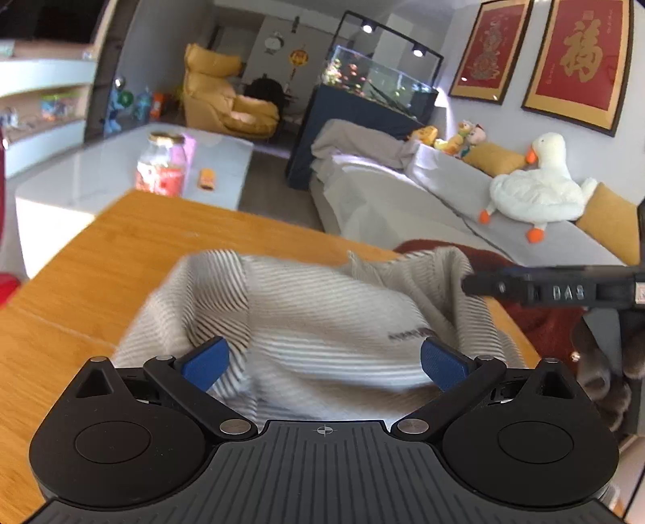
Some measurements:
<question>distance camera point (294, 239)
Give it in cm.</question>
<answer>38.3</answer>
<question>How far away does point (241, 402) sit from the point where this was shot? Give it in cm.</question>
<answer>13.3</answer>
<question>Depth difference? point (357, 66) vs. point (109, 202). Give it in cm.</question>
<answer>148.6</answer>
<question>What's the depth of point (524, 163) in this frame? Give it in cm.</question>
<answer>125.8</answer>
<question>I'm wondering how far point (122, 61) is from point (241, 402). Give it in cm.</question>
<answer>349.3</answer>
